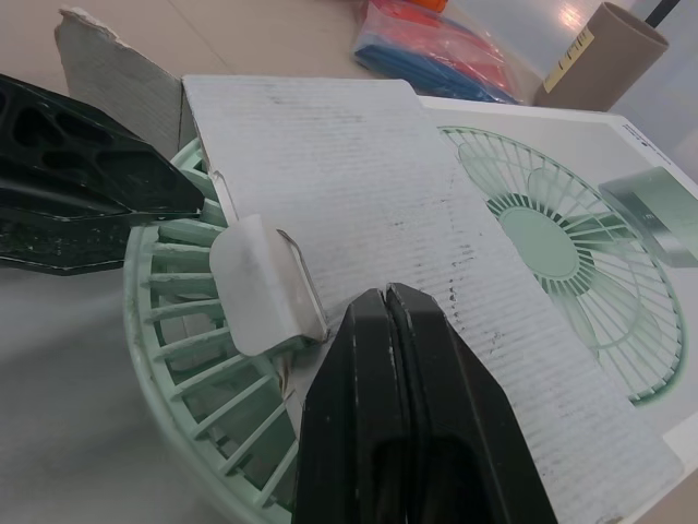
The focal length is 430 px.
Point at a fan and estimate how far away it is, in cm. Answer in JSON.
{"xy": [587, 257], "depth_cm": 14.3}
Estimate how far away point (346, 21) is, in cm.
42.8
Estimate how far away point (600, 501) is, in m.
0.09
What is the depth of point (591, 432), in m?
0.10
